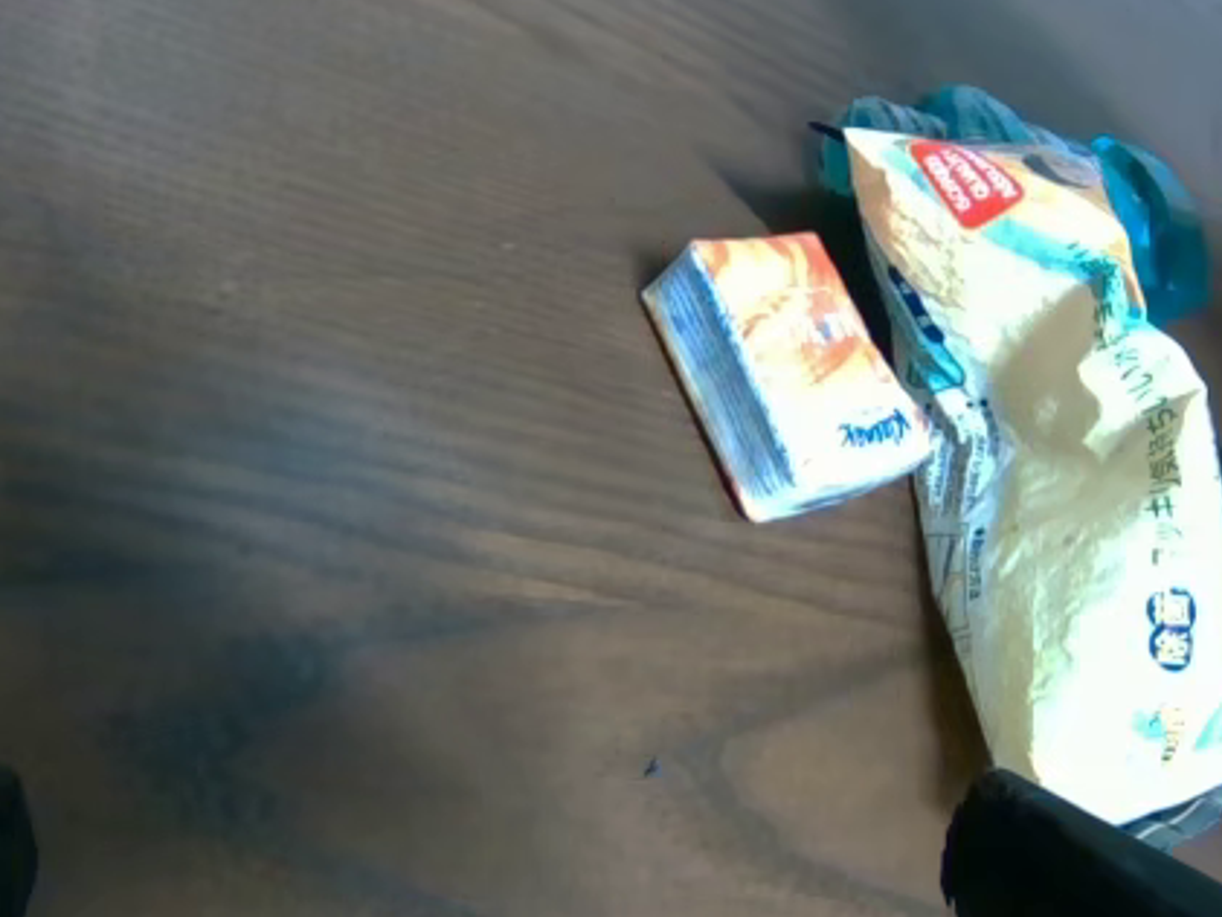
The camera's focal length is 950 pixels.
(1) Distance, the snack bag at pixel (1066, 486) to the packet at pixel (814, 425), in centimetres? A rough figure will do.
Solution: I'd say 7 cm.
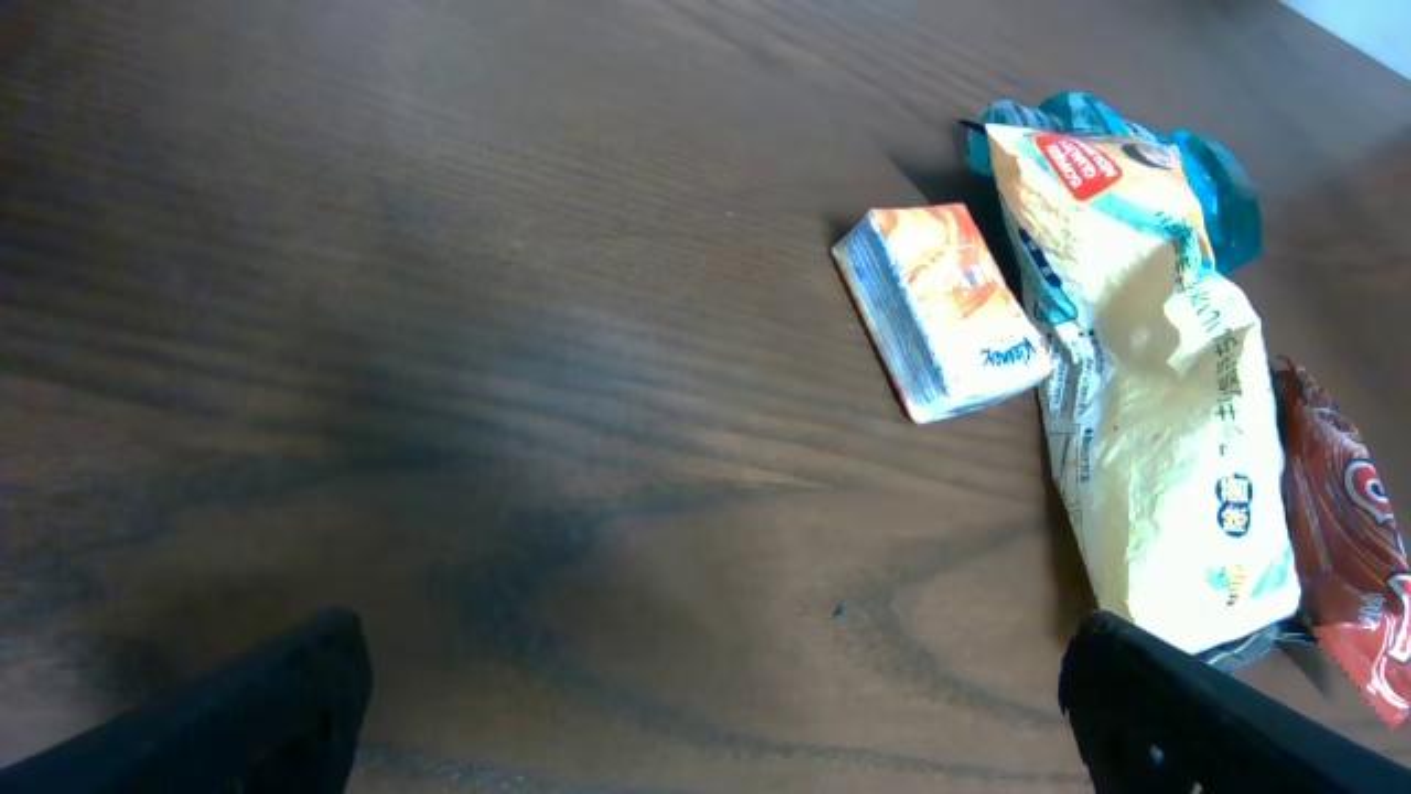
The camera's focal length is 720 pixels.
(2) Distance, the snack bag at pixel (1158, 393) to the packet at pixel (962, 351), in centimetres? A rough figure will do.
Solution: I'd say 7 cm.
